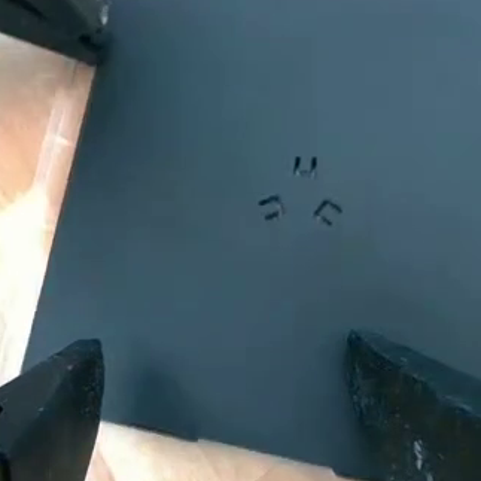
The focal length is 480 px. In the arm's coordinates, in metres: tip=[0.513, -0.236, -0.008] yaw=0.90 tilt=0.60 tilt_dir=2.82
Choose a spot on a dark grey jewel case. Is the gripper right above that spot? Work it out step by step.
Dark grey jewel case: pixel (352, 213)
Where the gripper would land: (229, 349)
Offset right in the picture ≈ 0.032 m
Offset up in the picture ≈ 0.034 m
Picture right, in the arm's axes = (cos(yaw), sin(yaw)) = (cos(0.90), sin(0.90)) = (0.622, 0.783)
Picture up, in the arm's axes = (-sin(yaw), cos(yaw)) = (-0.783, 0.622)
Move = offset right × picture right + offset up × picture up = 0.032 × (0.622, 0.783) + 0.034 × (-0.783, 0.622) = (-0.007, 0.046) m
Goal = tip + move = (0.513, -0.236) + (-0.007, 0.046) = (0.506, -0.190) m
Length of the move = √((-0.007)² + 0.046²) = 0.047 m
Lined up (within 0.02 m)? 0.047 ≥ 0.02, so no
